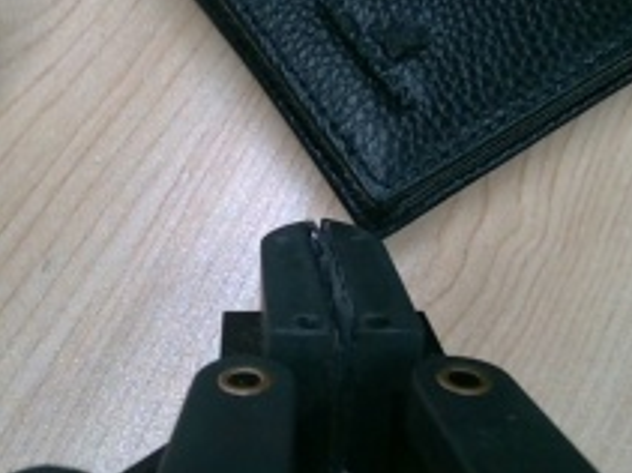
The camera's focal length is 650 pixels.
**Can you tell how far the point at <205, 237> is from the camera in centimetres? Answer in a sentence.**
Along the camera's viewing axis, the point at <205, 237> is 12.5 centimeters out.

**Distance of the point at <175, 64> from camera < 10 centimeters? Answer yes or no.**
no

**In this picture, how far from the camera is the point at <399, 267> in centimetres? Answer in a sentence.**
The z-distance from the camera to the point at <399, 267> is 12.5 centimeters.

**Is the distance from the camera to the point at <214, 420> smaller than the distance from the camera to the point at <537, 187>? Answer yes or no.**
yes

